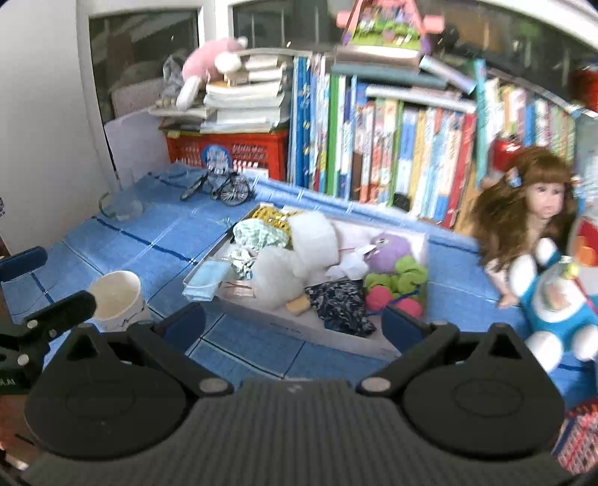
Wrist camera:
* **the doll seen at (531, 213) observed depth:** 12 inches
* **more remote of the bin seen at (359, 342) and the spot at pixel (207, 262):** the spot at pixel (207, 262)
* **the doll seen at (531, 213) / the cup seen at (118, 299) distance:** 22 inches
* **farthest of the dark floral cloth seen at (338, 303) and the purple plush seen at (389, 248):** the purple plush
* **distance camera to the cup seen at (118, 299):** 11 inches
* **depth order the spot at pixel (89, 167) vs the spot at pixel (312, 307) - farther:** the spot at pixel (89, 167)
